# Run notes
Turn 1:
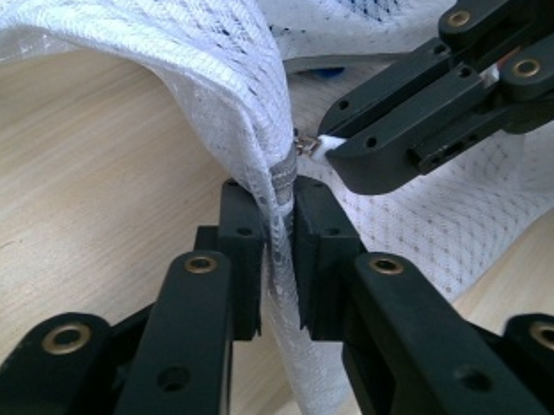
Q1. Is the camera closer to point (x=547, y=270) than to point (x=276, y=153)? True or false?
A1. False.

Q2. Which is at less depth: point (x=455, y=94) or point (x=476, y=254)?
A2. Point (x=455, y=94).

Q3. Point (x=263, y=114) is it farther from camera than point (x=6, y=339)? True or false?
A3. False.

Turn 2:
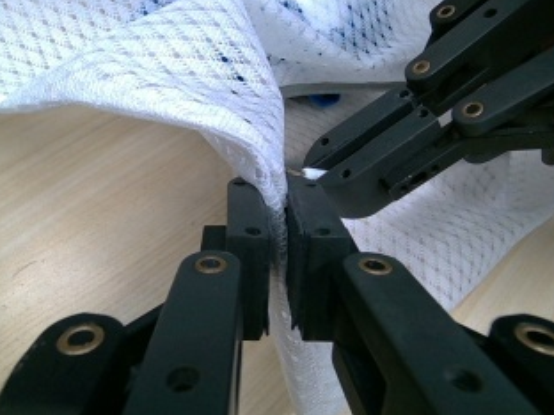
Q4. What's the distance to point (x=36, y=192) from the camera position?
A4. 15.7 cm.

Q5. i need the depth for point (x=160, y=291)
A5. 14.9 cm.

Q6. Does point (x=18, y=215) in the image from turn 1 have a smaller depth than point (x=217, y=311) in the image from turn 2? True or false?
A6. False.

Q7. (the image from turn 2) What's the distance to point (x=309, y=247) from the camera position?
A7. 8.1 cm.

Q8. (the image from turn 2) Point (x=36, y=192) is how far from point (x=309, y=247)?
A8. 13.4 cm.

